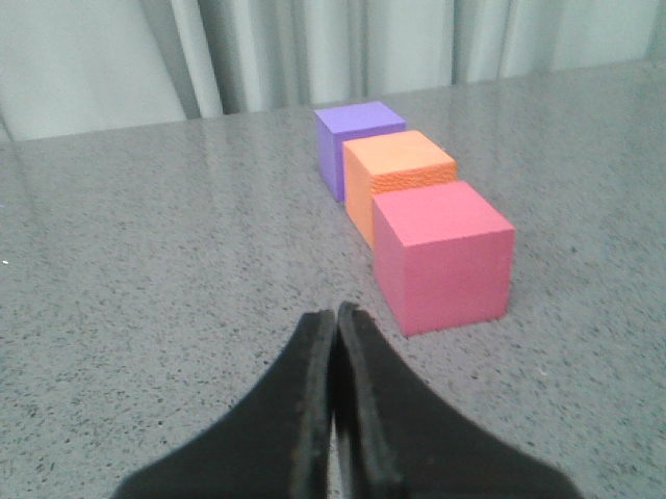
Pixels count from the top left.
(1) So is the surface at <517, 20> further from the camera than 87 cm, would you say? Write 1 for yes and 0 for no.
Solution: 0
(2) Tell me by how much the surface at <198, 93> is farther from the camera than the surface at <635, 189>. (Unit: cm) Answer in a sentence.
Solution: With the surface at <635, 189> set to zero depth, the surface at <198, 93> sits at 21.9 cm.
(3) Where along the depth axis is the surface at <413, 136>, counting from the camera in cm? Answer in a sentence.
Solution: The camera's distance to the surface at <413, 136> comes out to 37.4 cm.
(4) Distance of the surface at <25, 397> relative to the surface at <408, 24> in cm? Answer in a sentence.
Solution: The direct distance between the surface at <408, 24> and the surface at <25, 397> works out to 57.3 cm.
